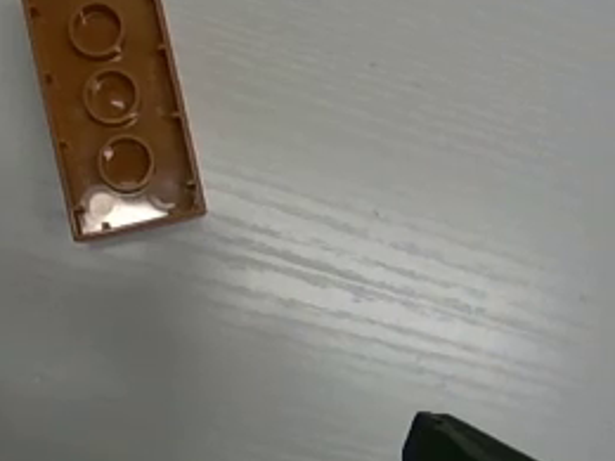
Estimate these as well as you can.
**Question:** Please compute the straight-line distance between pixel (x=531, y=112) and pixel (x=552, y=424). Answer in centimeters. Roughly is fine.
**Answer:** About 8 cm

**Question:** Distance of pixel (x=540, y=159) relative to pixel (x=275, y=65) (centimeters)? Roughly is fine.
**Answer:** About 7 cm

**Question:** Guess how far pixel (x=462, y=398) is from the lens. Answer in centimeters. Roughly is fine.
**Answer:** About 25 cm

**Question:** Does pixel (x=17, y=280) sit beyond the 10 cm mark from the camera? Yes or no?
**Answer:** Yes

